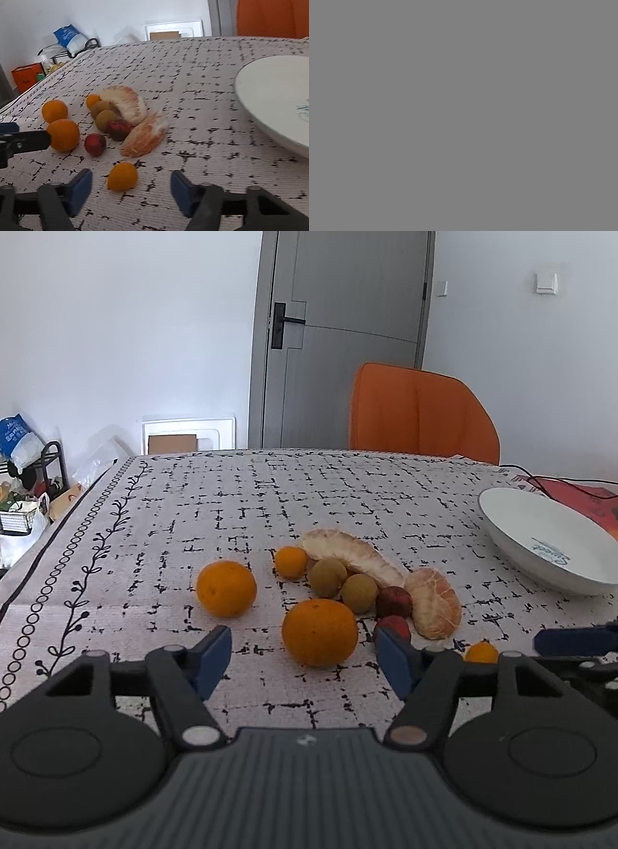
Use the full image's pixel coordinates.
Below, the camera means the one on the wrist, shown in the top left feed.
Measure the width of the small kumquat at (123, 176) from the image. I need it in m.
0.027 metres
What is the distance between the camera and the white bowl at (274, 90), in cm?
24.0 centimetres
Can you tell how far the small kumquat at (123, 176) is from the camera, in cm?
18.6 centimetres
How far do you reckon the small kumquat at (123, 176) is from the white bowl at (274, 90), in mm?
213 millimetres
